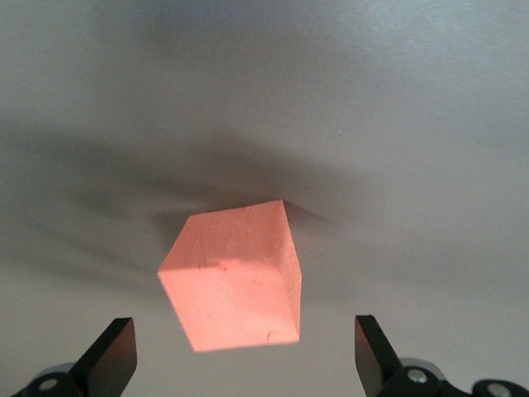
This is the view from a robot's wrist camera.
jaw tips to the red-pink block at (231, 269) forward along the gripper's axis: 2.5 centimetres
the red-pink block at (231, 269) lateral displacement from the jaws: Left: 0.9 centimetres
